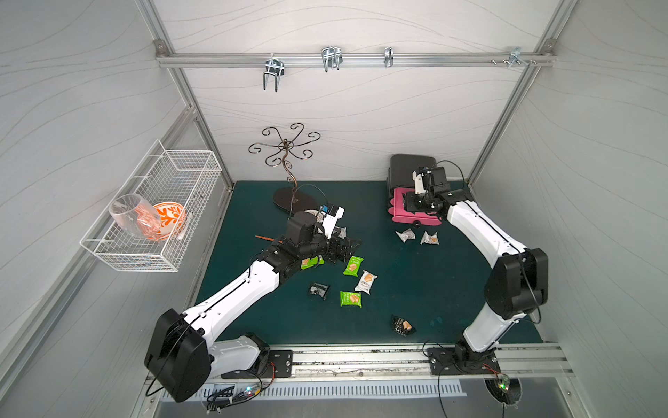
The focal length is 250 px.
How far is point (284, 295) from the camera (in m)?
0.881
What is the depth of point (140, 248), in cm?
64.8
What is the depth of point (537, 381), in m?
0.756
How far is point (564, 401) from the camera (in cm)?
70.5
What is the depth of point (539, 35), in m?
0.810
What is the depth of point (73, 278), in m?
0.509
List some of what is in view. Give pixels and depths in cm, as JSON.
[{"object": "white cookie packet near drawer", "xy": [408, 233], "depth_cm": 102.0}, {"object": "white cookie packet", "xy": [432, 239], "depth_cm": 100.7}, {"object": "white cookie packet", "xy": [365, 284], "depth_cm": 89.9}, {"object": "metal scroll jewelry stand", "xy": [293, 198], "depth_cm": 114.5}, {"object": "clear glass cup", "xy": [128, 210], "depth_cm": 49.3}, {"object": "aluminium base rail", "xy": [362, 366], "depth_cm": 75.2}]
